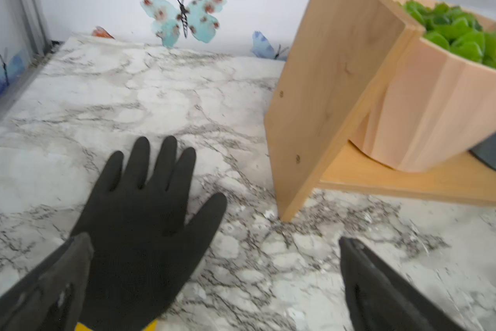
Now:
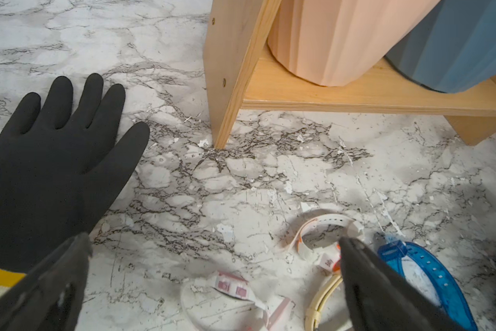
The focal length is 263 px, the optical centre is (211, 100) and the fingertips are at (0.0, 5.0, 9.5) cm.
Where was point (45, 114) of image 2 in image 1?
[128, 173]
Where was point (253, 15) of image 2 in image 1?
[341, 110]
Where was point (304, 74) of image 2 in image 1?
[380, 158]
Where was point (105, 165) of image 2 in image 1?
[186, 233]
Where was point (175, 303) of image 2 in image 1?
out of view
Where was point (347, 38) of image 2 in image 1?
[433, 133]
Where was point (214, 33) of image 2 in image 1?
[282, 106]
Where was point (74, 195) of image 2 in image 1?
[158, 259]
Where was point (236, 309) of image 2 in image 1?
out of view
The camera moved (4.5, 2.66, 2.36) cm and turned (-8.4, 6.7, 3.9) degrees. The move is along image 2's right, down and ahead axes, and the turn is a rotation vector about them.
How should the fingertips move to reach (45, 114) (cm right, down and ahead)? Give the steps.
Same point in image 1: (128, 173)
Lens distortion: small
Corrected for the turn = (128, 173) rotated by (8.4, -6.7, -3.9) degrees = (100, 142)
Disparity in x = 100 - 45 = 55 px
Pixels from centre = 100 - 211 = -111 px
Depth = (focal length * move right - pixels from centre * move ahead) / disparity = (263 * 4.5 - (-111) * 2.36) / 55 = (1183.5 - (-261.96)) / 55 = 1445.46 / 55 = 26.3 cm
Right of the camera: about -16.8 cm
Down from the camera: about 1.3 cm
Offset = (right, down, depth) - fingertips = (-16.8, 1.3, 26.3) - (0.0, 5.0, 9.5) = (-16.8, -3.7, 16.8) cm
Is that point where the fingertips would close? no
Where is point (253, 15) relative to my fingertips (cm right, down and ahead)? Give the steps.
Same point in image 1: (341, 110)
Lens distortion: small
Corrected for the turn = (341, 110) rotated by (8.4, -6.7, -3.9) degrees = (305, 64)
Disparity in x = 305 - 253 = 52 px
Pixels from centre = 305 - 211 = 94 px
Depth = (focal length * move right - pixels from centre * move ahead) / disparity = (263 * 4.5 - 94 * 2.36) / 52 = (1183.5 - 221.84) / 52 = 961.66 / 52 = 18.5 cm
Right of the camera: about 2.9 cm
Down from the camera: about -5.6 cm
Offset = (right, down, depth) - fingertips = (2.9, -5.6, 18.5) - (0.0, 5.0, 9.5) = (2.9, -10.6, 9.0) cm
Is that point where the fingertips would close? no
